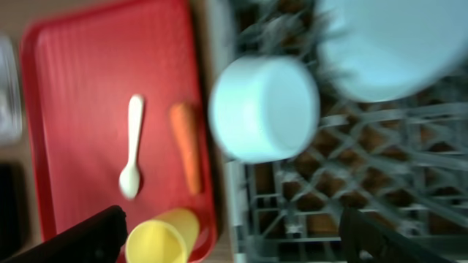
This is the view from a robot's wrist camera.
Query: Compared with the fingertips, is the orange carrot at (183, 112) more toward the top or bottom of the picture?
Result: top
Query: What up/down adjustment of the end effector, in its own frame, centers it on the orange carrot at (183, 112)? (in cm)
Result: 3.9 down
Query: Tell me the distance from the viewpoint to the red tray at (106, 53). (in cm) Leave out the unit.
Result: 37.7
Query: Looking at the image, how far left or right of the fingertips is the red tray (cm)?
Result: 20.3 to the left
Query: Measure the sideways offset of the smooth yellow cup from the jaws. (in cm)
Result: 9.9 to the left
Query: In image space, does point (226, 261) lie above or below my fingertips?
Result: below
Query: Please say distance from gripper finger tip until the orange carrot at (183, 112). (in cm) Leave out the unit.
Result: 23.9
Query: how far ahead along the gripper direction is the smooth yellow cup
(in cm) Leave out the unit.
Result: 16.6
